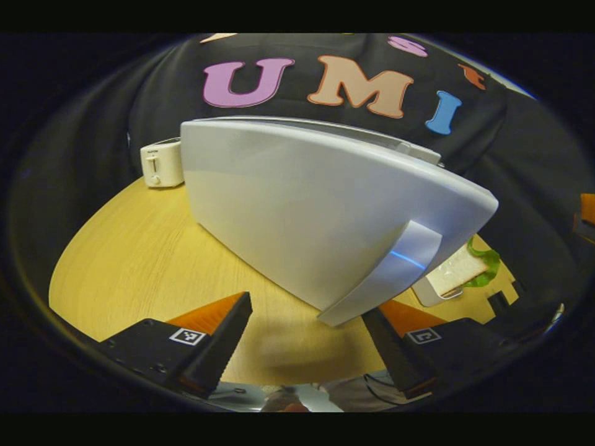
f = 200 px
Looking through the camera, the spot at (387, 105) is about 0.532 metres away.
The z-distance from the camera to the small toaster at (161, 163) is 0.413 metres.
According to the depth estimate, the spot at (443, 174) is 0.067 metres from the camera.
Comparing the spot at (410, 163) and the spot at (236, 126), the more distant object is the spot at (236, 126).
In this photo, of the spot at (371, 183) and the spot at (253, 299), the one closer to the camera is the spot at (371, 183).
